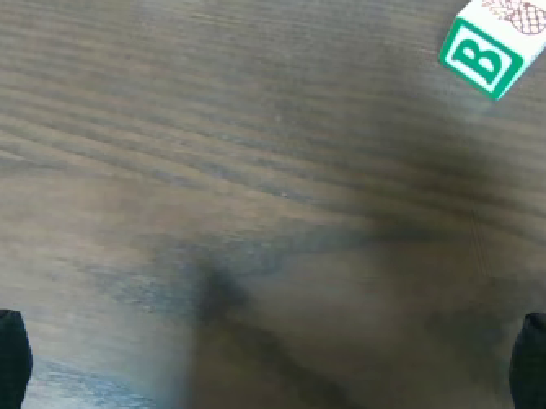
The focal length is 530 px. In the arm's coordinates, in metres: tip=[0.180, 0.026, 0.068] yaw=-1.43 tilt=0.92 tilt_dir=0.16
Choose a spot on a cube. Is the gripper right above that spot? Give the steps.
Cube: at (509, 21)
Spot straight below the gripper: (266, 374)
Gap right in the image ≈ 0.088 m
Gap up in the image ≈ 0.117 m
Image right, in the arm's axes = (cos(yaw), sin(yaw)) = (cos(-1.43), sin(-1.43)) = (0.140, -0.990)
Image up, in the arm's axes = (-sin(yaw), cos(yaw)) = (0.990, 0.140)
Move = gap right × image right + gap up × image up = 0.088 × (0.140, -0.990) + 0.117 × (0.990, 0.140) = (0.128, -0.071) m
Goal = tip + move = (0.180, 0.026) + (0.128, -0.071) = (0.308, -0.045) m
Length of the move = √(0.128² + (-0.071)²) = 0.146 m
Lined up (within 0.02 m)? 0.146 ≥ 0.02, so no
